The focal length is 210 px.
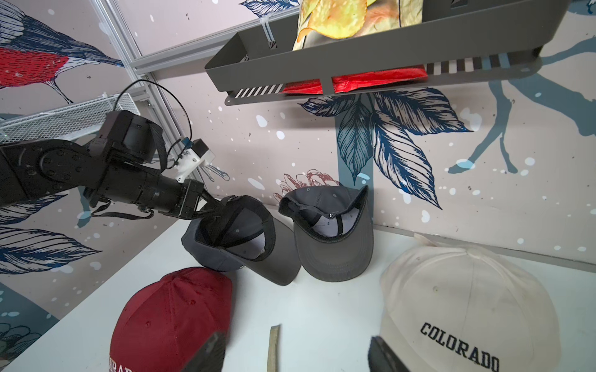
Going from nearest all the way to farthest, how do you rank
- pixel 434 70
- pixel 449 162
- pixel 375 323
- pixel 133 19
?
pixel 434 70 < pixel 375 323 < pixel 449 162 < pixel 133 19

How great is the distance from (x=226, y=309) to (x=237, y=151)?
1.356 ft

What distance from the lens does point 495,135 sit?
14.20 inches

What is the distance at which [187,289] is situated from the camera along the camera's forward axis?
34.8cm

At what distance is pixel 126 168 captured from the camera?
31.8 cm

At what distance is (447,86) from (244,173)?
55.4 centimetres

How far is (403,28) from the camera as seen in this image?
0.196 meters

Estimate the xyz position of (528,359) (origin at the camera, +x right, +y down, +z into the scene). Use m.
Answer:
(0.264, 0.189, 0.240)

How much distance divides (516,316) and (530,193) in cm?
24.4

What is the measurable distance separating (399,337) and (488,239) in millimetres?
299

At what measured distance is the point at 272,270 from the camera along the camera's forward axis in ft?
1.392

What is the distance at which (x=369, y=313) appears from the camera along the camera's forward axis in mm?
356

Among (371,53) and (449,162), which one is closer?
(371,53)

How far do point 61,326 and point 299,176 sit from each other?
0.617m

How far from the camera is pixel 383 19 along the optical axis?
21.7cm

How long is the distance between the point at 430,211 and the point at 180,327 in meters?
0.520

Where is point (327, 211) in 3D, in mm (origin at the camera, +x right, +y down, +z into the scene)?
(68, 62, 496)

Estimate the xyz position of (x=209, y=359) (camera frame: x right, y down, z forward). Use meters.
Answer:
(-0.036, 0.065, 0.083)

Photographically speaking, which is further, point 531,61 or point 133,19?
point 133,19

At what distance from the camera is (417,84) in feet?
0.756

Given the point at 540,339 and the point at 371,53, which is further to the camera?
the point at 540,339

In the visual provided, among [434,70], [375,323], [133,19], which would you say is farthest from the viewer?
[133,19]

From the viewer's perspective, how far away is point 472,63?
0.200 m
